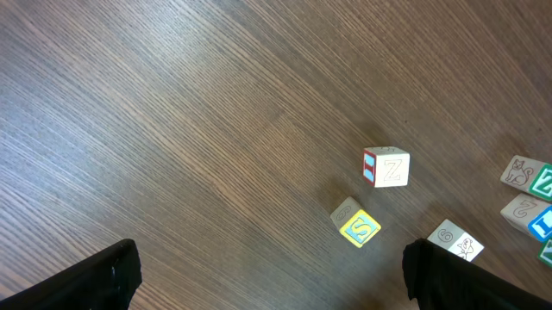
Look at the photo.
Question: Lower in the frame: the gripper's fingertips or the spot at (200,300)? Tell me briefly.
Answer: In the frame, the spot at (200,300) appears lower than the gripper's fingertips.

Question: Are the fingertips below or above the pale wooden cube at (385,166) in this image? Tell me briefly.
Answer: In the image, the fingertips are below the pale wooden cube at (385,166).

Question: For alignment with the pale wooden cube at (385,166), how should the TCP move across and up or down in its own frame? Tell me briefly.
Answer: Move 3.7 in right and 1.7 in down.

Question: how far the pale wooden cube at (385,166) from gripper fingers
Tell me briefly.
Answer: Around 7.0 in to the pale wooden cube at (385,166).

